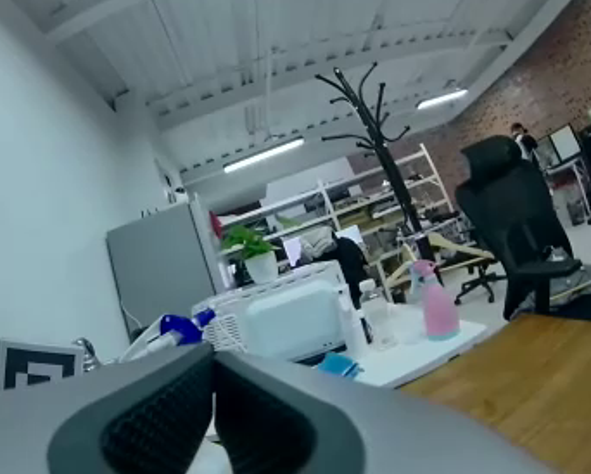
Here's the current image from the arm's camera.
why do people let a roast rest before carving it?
resting helps the meat hold on to its juices when it's sliced.
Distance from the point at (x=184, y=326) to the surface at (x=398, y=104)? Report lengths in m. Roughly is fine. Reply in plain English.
The distance is about 4.6 meters.
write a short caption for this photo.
a tilted view of a cluttered workshop with a white table, shelves and a wooden desk.
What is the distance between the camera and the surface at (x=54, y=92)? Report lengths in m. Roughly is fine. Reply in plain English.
0.9 meters.
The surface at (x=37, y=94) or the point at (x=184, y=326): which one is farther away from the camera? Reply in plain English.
The surface at (x=37, y=94) is deeper.
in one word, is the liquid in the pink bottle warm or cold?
unknown
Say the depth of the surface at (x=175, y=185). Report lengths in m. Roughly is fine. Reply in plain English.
Estimated at 2.2 meters.
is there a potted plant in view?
yes, there is
